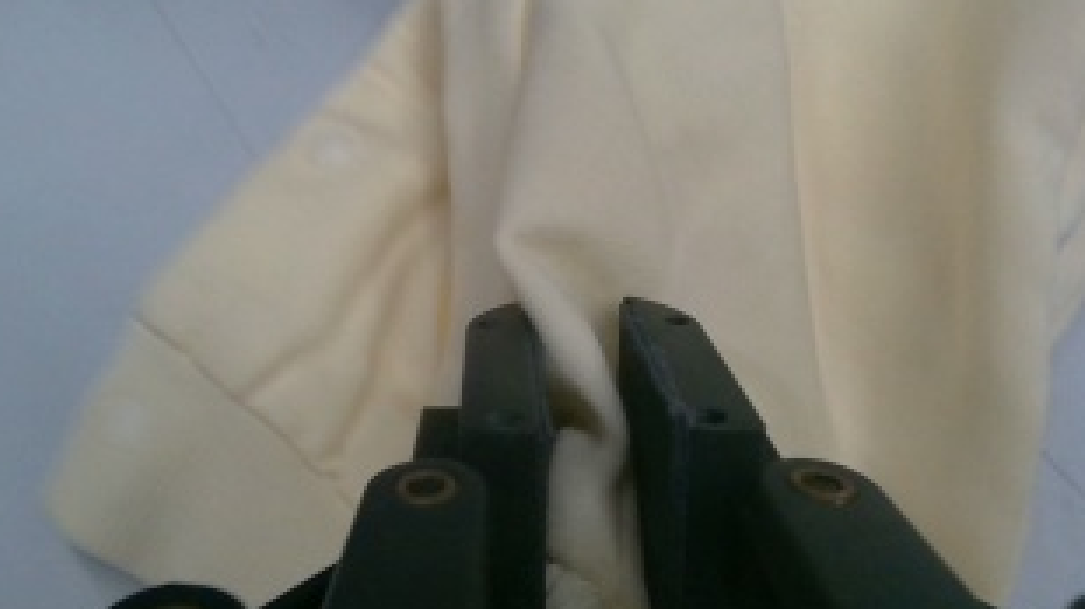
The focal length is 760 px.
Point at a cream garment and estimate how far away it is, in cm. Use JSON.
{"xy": [813, 120], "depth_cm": 16.6}
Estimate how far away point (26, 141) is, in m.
0.172
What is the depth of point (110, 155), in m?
0.170
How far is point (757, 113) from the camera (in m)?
0.154
